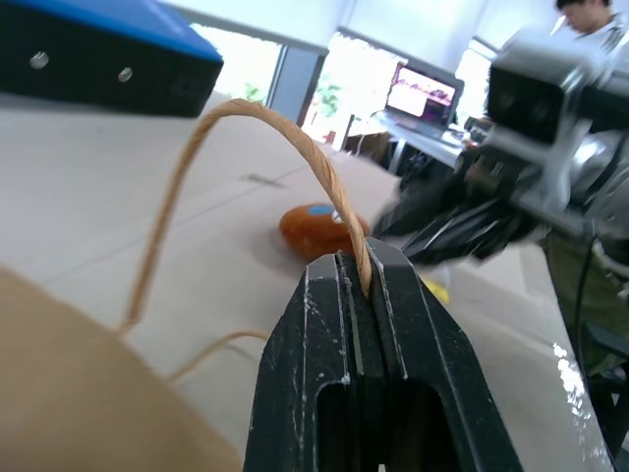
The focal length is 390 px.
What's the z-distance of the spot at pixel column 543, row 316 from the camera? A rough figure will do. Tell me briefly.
It's 17 inches away.
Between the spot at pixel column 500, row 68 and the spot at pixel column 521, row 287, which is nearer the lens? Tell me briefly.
That's the spot at pixel column 500, row 68.
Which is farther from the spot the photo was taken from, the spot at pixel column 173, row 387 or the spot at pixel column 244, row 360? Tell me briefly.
the spot at pixel column 244, row 360
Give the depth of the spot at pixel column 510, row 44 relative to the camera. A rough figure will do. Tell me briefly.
7 inches from the camera.
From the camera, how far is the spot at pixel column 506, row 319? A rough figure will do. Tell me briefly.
The spot at pixel column 506, row 319 sits about 16 inches away.
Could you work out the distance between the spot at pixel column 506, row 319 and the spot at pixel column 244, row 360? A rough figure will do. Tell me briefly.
~12 inches
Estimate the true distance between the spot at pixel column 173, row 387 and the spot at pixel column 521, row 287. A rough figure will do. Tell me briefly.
~17 inches
